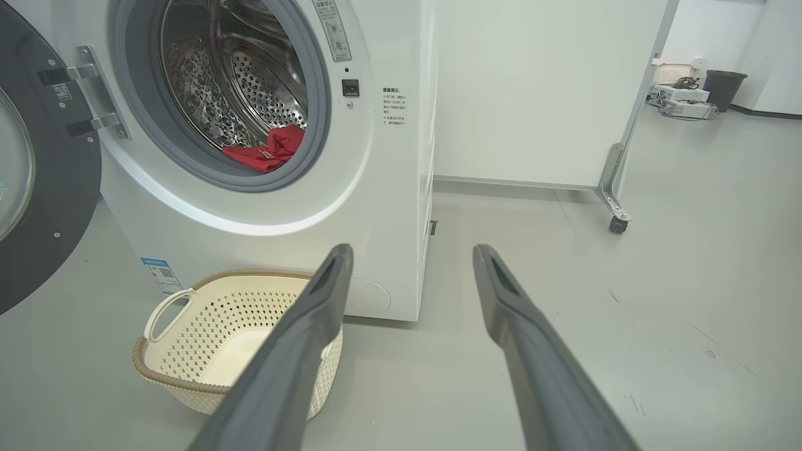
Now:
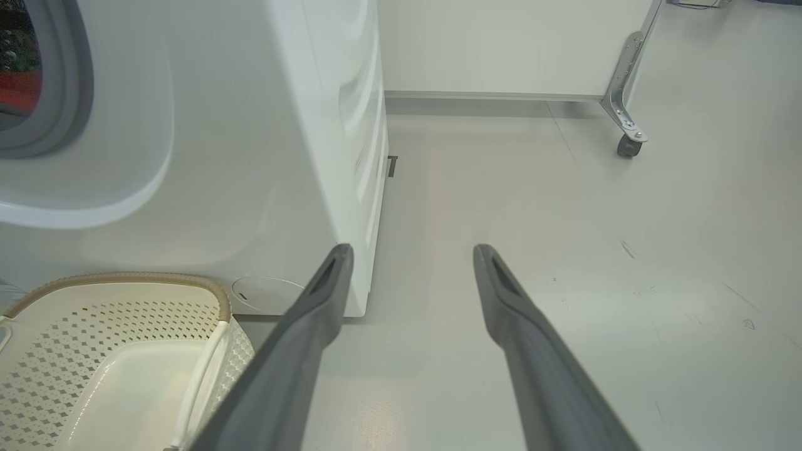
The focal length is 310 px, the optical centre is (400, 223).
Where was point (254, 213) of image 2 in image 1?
[374, 233]
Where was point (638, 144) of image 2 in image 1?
[624, 223]
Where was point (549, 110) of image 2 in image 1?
[556, 195]
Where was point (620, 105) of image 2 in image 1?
[610, 194]
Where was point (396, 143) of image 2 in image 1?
[438, 212]
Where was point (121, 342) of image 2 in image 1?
[242, 326]
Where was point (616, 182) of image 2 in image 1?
[608, 250]
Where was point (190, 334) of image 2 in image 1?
hidden
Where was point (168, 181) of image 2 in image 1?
[335, 211]
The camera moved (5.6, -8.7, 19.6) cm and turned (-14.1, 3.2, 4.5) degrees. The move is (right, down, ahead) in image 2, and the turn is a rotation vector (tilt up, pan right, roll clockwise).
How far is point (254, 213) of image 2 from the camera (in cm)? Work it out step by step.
Same point in image 1: (374, 233)
Lens distortion: small
With the camera's turn undone = (374, 233) rotated by (14.1, -3.2, -4.5) degrees = (353, 158)
Parallax in x = 353 - 254 = 99 px
Pixels from centre = 353 - 400 = -47 px
Depth = (focal length · move right - pixels from centre · move ahead) / parallax = (310 · 5.6 - (-47) · 19.6) / 99 = (1736 - (-921.2)) / 99 = 2657.2 / 99 = 26.8 cm
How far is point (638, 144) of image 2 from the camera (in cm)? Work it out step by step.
Same point in image 1: (624, 223)
Lens distortion: small
With the camera's turn undone = (624, 223) rotated by (14.1, -3.2, -4.5) degrees = (603, 129)
Parallax in x = 603 - 638 = -35 px
Pixels from centre = 603 - 400 = 203 px
Depth = (focal length · move right - pixels from centre · move ahead) / parallax = (310 · 5.6 - 203 · 19.6) / (-35) = (1736 - 3978.8) / (-35) = -2242.8 / (-35) = 64.1 cm
